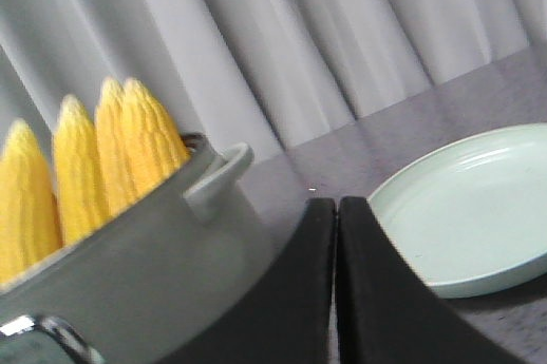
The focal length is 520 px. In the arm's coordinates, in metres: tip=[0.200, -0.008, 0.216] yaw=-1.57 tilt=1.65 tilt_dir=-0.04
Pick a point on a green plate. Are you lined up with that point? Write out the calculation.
Green plate: pixel (498, 206)
Going straight down, the gripper lands: below the image
Gap right in the image ≈ 0.064 m
Gap up in the image ≈ 0.239 m
Image right, in the arm's axes = (cos(yaw), sin(yaw)) = (cos(-1.57), sin(-1.57)) = (0.001, -1.000)
Image up, in the arm's axes = (-sin(yaw), cos(yaw)) = (1.000, 0.001)
Move = gap right × image right + gap up × image up = 0.064 × (0.001, -1.000) + 0.239 × (1.000, 0.001) = (0.239, -0.064) m
Target = tip + move = (0.200, -0.008) + (0.239, -0.064) = (0.439, -0.072) m
Length of the move = √(0.239² + (-0.064)²) = 0.247 m
Lined up (within 0.02 m)? 0.247 ≥ 0.02, so no
